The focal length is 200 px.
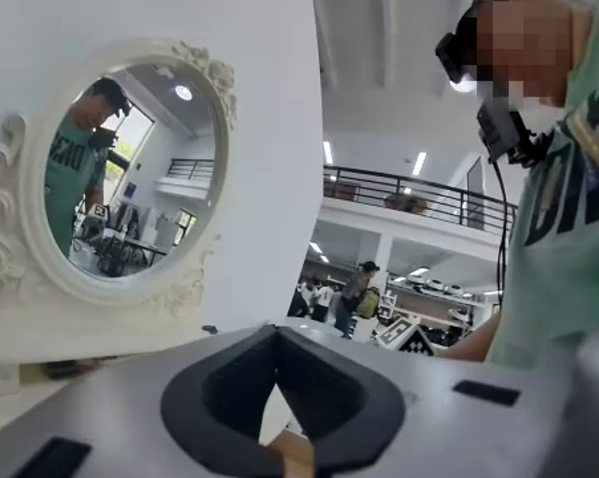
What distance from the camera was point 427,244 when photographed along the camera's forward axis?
11.315 feet

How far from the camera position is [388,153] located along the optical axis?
4982 mm

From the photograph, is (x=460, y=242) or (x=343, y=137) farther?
(x=343, y=137)

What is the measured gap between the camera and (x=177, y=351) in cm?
7.2

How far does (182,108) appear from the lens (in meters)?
0.430

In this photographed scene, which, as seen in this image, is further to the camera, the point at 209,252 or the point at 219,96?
the point at 209,252

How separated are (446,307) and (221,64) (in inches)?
186.40

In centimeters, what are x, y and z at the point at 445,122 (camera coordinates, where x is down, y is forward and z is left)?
(-289.3, 418.5, -383.4)

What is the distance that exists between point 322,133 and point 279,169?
0.951 metres

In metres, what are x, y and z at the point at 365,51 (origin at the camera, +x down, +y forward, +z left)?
(-4.404, 3.608, -1.719)

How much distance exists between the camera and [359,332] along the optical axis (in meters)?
3.286

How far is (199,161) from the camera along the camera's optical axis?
1.829 feet

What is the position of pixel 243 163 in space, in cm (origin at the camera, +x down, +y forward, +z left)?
(-28.5, 70.8, 20.8)

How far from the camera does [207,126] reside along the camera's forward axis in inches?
21.12

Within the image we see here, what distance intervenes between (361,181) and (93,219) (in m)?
4.581

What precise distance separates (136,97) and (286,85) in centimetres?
78.9

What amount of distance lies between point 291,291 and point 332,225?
256.8cm

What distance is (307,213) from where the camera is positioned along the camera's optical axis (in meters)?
1.798

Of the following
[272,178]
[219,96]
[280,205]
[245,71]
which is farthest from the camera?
[280,205]

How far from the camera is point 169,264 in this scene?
1.652 feet

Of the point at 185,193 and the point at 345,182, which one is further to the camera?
the point at 345,182

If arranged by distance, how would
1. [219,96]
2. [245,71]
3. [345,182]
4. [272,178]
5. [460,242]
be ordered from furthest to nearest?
[345,182] > [460,242] > [272,178] > [245,71] > [219,96]

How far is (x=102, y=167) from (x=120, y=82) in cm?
19.2
